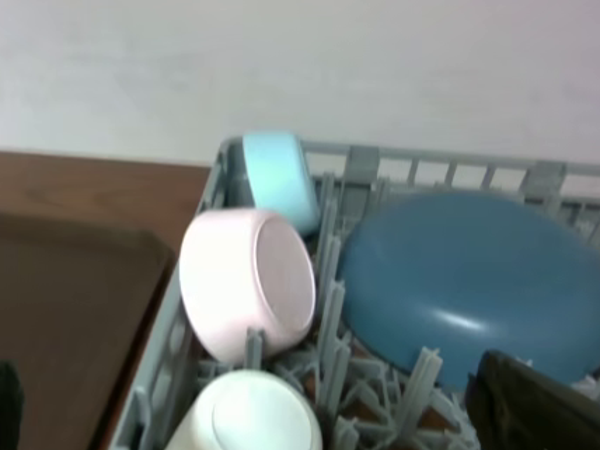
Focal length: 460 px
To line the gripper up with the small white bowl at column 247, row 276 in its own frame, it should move 5mm right and 79mm down.
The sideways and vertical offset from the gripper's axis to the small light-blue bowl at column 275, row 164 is 30mm right and 42mm down.
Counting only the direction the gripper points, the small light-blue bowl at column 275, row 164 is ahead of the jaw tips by 305mm.
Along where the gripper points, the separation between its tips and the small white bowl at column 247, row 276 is 181mm.
